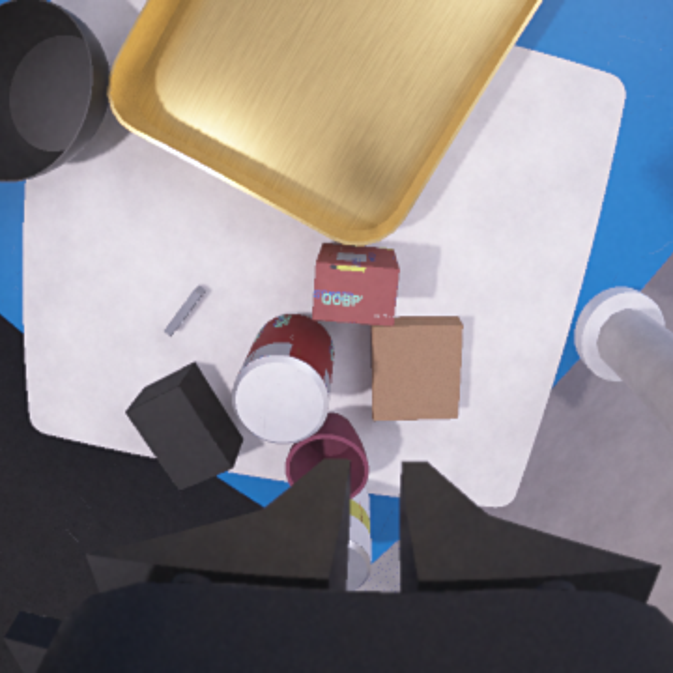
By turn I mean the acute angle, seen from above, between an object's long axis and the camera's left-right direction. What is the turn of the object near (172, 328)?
50 degrees
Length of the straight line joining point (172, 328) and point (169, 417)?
8.0 cm
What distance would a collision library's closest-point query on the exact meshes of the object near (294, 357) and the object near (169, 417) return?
5.3 cm
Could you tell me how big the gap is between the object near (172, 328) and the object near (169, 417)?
3.4 cm
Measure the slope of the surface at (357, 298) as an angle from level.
0 degrees
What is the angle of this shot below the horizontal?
70 degrees
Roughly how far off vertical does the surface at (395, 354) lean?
90 degrees
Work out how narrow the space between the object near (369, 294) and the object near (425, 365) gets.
1.7 cm
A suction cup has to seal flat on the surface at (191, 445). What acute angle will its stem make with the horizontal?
90 degrees
